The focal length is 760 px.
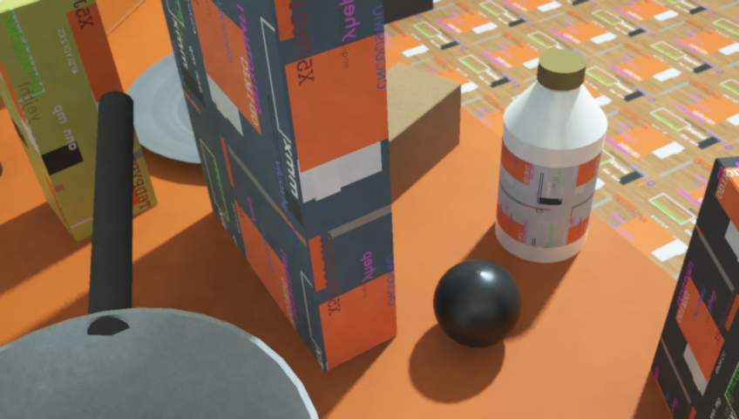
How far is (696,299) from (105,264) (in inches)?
12.38

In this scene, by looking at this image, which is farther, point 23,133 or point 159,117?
point 159,117

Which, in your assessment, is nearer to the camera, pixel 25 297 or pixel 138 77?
pixel 25 297

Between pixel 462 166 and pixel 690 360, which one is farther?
pixel 462 166

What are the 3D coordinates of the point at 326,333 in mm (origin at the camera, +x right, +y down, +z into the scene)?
(-27, 76, 467)

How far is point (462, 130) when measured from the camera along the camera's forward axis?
0.684m

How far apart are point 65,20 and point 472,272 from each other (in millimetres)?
314

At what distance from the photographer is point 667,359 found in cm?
44.9

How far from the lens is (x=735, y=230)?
35.6 centimetres

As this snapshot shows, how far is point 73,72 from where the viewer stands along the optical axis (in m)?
0.524

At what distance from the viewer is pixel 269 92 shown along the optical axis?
370 mm

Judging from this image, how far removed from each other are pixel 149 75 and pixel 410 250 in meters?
0.353

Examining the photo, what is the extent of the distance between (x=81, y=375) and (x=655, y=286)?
37.7 centimetres

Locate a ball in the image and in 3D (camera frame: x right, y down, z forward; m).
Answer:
[477,303], at (0.066, 0.057, 0.462)

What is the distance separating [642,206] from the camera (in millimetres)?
1803

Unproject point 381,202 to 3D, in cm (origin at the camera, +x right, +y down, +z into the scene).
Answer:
(0.7, -0.4, 42.8)

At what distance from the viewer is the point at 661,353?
459 mm

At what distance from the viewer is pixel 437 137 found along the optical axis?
0.631m
